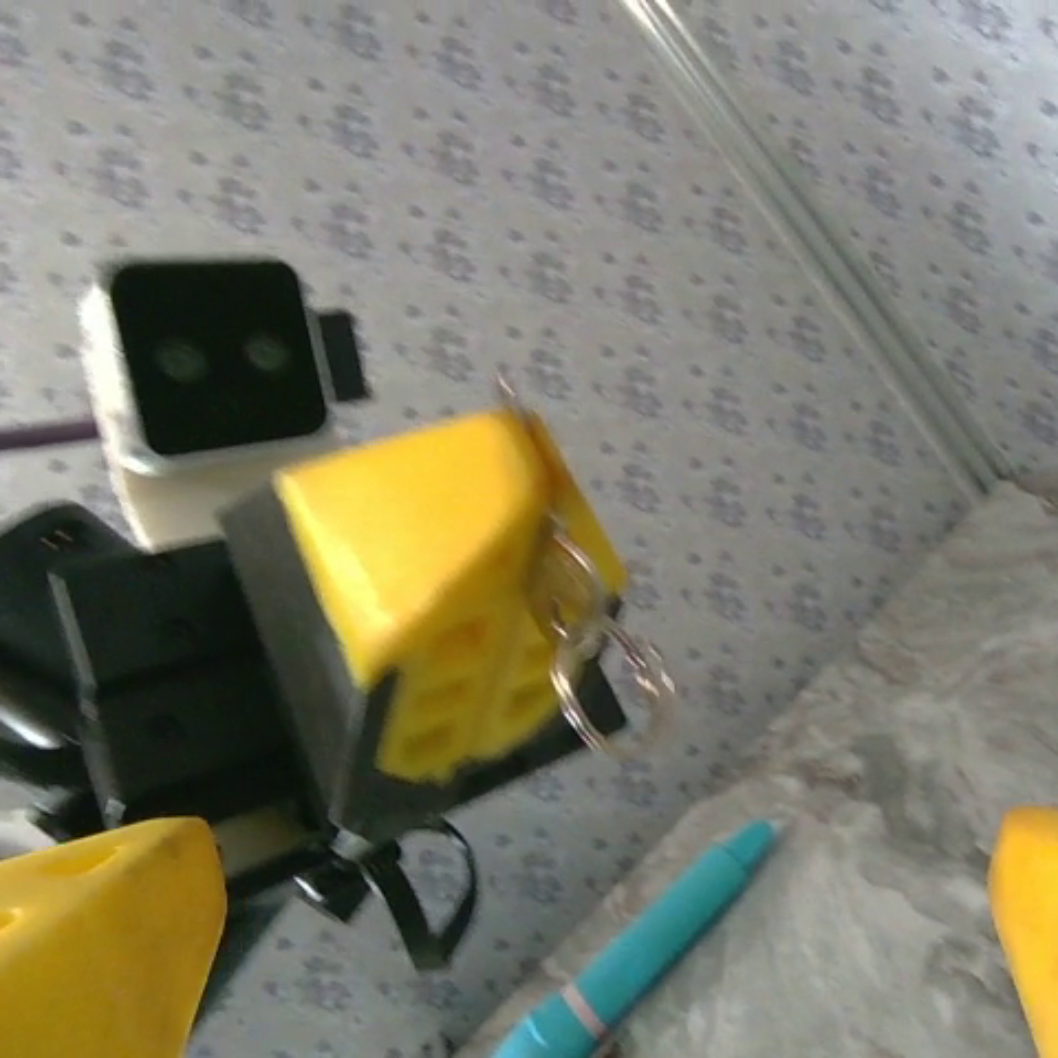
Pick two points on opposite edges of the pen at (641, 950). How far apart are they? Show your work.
Physical span ~ 3.9 cm
Endpoints: (623, 931), (665, 976)
Span in pixels = sqrt((665 - 623)**2 + (976 - 931)**2) = 62 px
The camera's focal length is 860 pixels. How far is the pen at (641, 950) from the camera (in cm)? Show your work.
Distance from the camera = focal length * physical span / span in pixels = 860 * 3.9 / 62 = 54.1 cm
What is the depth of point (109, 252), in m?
0.66
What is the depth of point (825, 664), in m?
0.83
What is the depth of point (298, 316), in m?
0.19
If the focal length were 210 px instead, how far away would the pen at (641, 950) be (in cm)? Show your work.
Distance from the camera = focal length * physical span / span in pixels = 210 * 3.9 / 62 = 13.2 cm
